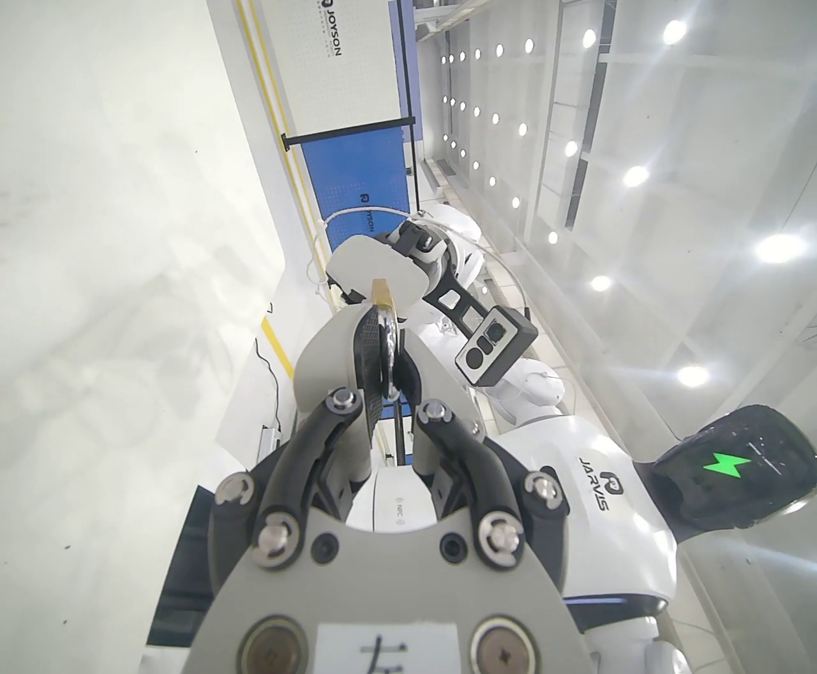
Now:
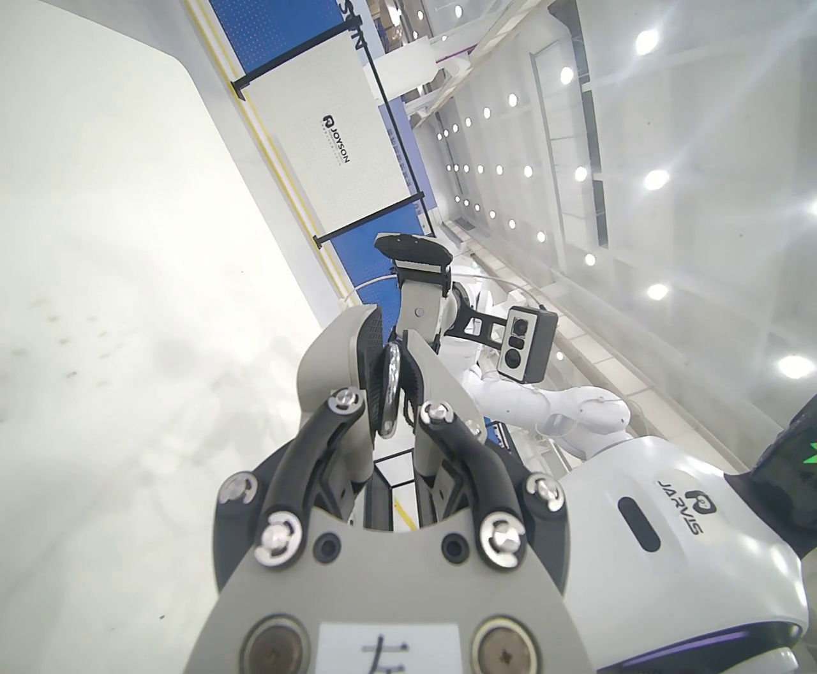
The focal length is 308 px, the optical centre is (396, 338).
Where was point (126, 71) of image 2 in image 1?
out of view
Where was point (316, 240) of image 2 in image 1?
[285, 140]
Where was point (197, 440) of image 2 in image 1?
[119, 350]
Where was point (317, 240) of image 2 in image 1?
[285, 140]
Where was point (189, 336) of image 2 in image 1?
[119, 218]
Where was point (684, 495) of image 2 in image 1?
[599, 474]
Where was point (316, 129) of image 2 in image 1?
[310, 6]
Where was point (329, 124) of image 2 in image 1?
[327, 3]
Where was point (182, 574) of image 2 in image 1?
[93, 501]
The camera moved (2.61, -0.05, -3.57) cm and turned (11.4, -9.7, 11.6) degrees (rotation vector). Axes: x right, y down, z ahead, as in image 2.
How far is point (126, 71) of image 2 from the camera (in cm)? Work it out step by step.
Same point in image 1: out of view, so can't triangulate
Estimated depth ≈ 33.3 cm
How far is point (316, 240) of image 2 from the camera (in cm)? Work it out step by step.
Same point in image 1: (285, 140)
Lens distortion: small
Corrected for the turn = (285, 140) rotated by (-11.4, 9.7, -11.6) degrees = (322, 242)
Disparity in x = 322 - 316 = 6 px, too small to triangulate
Estimated depth ≈ 313.8 cm
